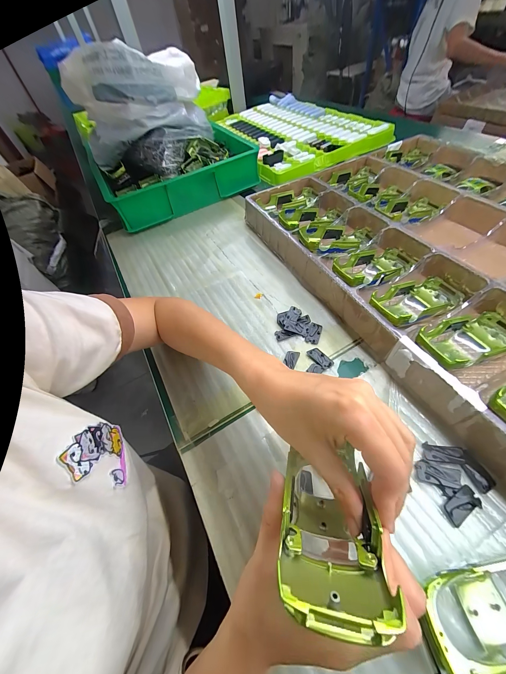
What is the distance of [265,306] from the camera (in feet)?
1.265

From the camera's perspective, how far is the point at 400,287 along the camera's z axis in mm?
324

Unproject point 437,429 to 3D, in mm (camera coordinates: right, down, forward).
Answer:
(190, 95, 253)

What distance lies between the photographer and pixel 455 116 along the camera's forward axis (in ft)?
4.091

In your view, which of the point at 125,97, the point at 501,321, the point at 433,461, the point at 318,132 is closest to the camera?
the point at 433,461

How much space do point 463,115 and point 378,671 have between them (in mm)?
1967

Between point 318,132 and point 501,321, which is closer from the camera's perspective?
point 501,321

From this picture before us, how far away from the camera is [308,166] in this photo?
0.634m

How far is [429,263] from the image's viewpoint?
34.9 cm

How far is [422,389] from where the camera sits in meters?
0.260

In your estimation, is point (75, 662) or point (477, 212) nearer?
point (75, 662)

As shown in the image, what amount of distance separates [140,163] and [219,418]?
0.682 metres

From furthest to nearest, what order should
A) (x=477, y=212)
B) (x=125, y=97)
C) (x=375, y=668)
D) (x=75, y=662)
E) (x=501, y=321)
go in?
(x=125, y=97) → (x=477, y=212) → (x=501, y=321) → (x=375, y=668) → (x=75, y=662)

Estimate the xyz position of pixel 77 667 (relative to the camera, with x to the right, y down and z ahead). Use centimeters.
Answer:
(-10.5, 19.7, 14.6)

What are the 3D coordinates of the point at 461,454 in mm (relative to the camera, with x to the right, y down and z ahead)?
(199, 112, 234)

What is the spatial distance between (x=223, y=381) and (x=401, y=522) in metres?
0.222

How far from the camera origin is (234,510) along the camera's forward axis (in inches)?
9.28

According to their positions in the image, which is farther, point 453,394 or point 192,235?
point 192,235

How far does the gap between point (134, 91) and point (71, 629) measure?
0.824 m

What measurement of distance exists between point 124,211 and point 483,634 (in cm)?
74.6

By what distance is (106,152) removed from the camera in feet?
2.054

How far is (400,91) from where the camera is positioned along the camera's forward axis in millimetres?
1642
